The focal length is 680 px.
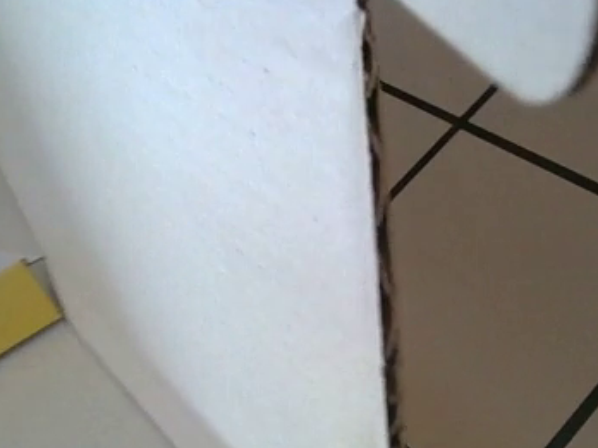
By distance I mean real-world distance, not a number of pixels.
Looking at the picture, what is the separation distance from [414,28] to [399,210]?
0.094 metres

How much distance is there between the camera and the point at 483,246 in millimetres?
211

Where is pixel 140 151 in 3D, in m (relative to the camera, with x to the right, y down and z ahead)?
(-0.026, -0.012, 0.117)

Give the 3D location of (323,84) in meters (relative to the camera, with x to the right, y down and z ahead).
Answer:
(0.002, -0.013, 0.065)

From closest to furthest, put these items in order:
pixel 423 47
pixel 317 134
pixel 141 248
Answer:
pixel 317 134 < pixel 141 248 < pixel 423 47

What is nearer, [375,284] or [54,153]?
[375,284]

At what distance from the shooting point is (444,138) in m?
0.244

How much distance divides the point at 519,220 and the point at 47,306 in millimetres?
177

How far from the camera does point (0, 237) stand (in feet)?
0.825

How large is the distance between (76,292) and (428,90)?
147mm

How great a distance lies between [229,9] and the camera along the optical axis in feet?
0.242

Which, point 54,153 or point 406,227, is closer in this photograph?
point 54,153

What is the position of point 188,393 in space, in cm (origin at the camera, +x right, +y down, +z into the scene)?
(-2.8, 4.3, 17.2)

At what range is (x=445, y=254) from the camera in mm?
215

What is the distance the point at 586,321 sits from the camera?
0.594ft

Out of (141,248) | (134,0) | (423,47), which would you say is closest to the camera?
(134,0)

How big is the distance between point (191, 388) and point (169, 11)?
4.11 inches

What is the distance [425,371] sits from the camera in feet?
0.638

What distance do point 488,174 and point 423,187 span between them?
0.023 meters

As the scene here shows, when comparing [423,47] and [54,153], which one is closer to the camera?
[54,153]

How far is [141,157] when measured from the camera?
0.119 meters

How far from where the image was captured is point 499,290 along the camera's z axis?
0.652 feet
